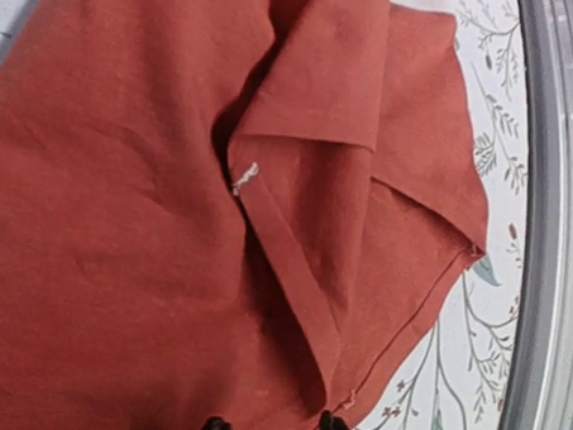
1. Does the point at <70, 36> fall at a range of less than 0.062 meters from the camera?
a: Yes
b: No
b: No
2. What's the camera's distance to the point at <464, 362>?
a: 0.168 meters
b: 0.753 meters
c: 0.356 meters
a: 0.168 meters
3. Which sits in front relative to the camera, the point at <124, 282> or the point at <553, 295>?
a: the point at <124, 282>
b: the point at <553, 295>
a: the point at <124, 282>
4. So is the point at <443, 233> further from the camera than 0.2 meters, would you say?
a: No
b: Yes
a: No
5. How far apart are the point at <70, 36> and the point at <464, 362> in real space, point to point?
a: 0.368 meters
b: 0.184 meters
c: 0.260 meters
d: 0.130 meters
b: 0.184 meters
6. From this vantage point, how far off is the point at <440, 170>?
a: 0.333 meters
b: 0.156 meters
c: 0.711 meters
b: 0.156 meters
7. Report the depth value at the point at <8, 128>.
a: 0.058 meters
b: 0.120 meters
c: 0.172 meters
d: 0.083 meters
d: 0.083 meters
